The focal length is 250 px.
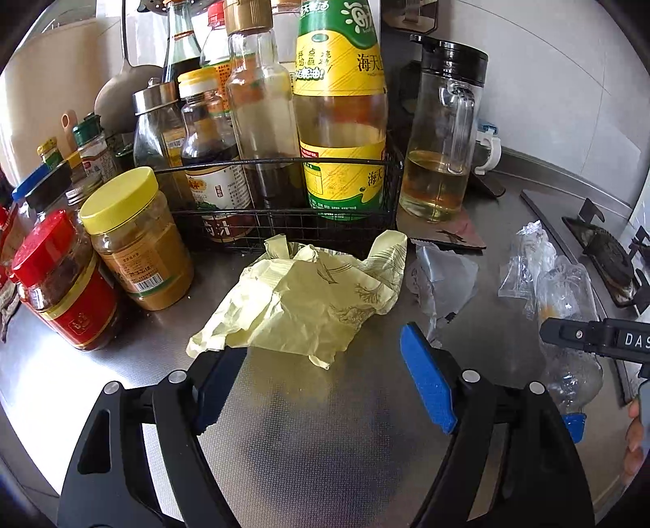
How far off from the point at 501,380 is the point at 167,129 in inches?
13.18

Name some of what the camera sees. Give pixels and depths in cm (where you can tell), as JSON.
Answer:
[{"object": "small silver wrapper", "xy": [443, 280], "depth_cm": 15.7}, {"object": "crumpled yellow wrapper", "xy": [309, 301], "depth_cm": 12.7}, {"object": "steel counter", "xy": [81, 390]}]

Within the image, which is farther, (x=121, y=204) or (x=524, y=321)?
(x=524, y=321)

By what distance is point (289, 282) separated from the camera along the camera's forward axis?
0.402ft

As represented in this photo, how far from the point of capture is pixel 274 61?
0.137 m

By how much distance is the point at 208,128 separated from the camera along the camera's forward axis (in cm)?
16.0

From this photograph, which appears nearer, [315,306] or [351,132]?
[315,306]

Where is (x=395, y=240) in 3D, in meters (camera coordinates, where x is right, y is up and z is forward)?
(0.048, 0.015, 0.167)

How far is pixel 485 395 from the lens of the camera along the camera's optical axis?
0.192ft

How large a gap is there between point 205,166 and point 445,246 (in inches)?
9.14

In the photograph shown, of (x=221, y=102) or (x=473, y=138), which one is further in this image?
(x=473, y=138)

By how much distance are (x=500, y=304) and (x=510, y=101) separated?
41.6 cm

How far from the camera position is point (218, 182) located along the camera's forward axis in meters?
0.180

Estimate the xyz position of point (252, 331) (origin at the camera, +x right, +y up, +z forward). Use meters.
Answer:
(-0.034, -0.032, 0.111)

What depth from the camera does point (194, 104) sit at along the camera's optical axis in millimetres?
143

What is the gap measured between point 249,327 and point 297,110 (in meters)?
0.144

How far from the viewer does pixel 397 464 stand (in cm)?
10.8

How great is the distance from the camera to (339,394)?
14.4 cm
